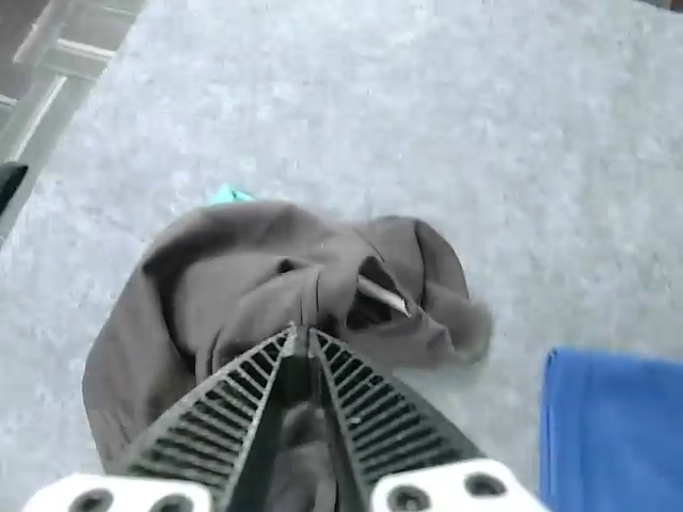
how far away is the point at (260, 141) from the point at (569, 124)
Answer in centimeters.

approximately 21.5 cm

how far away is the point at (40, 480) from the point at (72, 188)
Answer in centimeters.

approximately 21.4 cm

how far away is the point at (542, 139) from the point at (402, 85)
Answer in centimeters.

approximately 10.4 cm

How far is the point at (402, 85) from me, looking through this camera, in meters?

approximately 0.354 m

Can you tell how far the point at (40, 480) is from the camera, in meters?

approximately 0.329 m

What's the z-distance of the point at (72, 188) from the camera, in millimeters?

approximately 387 mm

